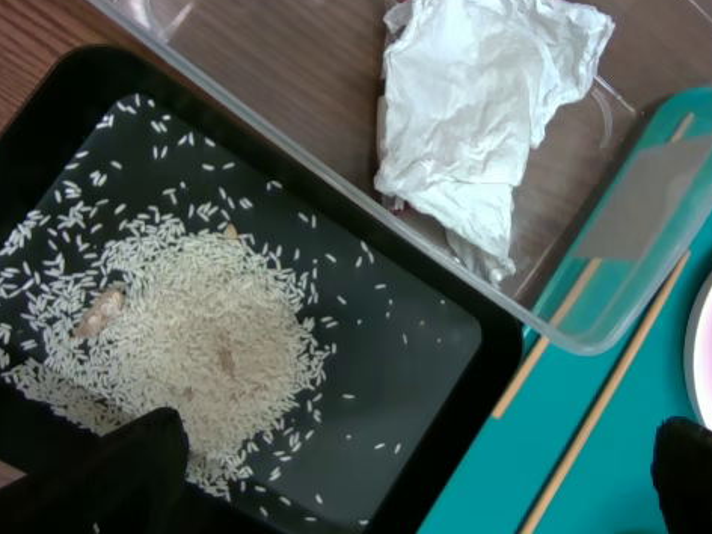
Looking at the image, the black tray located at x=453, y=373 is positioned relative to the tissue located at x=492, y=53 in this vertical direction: down.
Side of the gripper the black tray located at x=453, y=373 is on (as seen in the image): right
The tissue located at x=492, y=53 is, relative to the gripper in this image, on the right.
